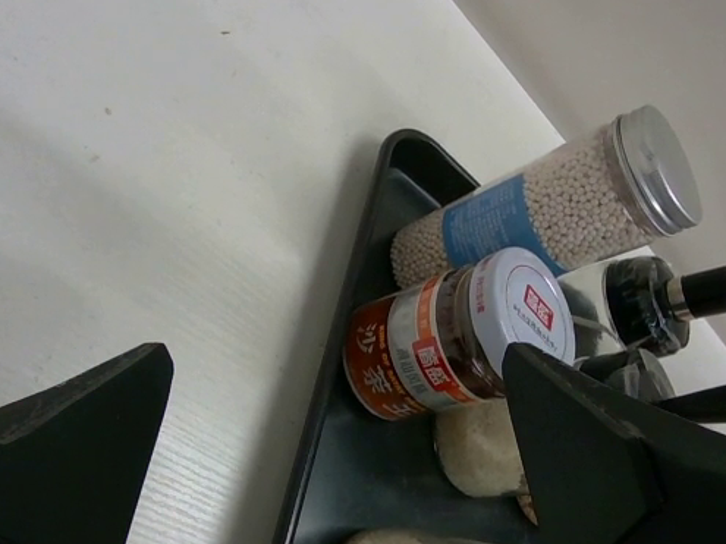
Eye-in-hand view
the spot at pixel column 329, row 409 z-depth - 27 centimetres
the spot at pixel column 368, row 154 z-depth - 35 centimetres
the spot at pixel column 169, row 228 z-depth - 24 centimetres
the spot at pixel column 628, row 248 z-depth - 26 centimetres
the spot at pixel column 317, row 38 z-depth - 35 centimetres
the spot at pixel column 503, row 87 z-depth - 52 centimetres
